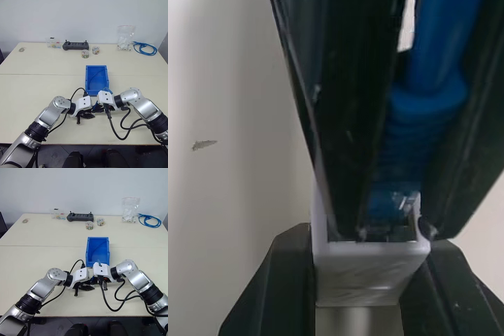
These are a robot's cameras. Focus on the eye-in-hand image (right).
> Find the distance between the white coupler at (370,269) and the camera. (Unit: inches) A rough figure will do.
I'd say 3 inches.
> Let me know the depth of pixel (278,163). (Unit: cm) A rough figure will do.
Roughly 12 centimeters.
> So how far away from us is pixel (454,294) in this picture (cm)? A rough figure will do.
The depth is 7 centimeters.
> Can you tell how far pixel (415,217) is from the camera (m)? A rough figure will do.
Estimated at 0.07 meters.
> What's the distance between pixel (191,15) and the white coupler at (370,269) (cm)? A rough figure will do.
Estimated: 12 centimeters.
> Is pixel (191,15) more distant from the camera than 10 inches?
nope
